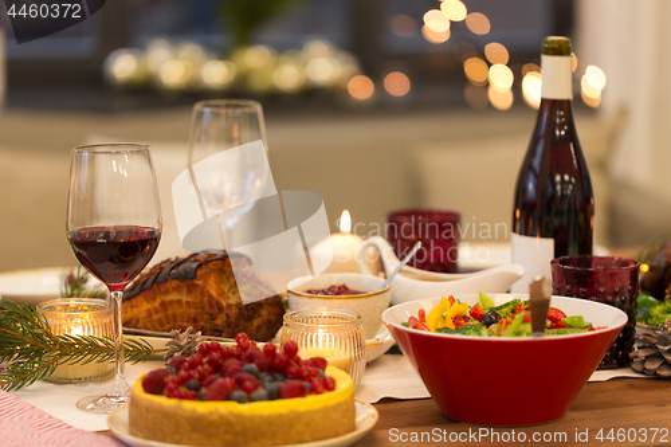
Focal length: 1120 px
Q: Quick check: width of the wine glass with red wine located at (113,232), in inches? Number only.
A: 3.5
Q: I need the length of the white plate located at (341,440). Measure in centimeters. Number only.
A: 23.8
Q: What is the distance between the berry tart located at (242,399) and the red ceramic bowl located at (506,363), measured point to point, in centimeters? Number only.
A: 25.3
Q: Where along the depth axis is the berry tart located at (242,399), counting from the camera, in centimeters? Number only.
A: 95.4
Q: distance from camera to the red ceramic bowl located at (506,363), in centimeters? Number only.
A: 103.8
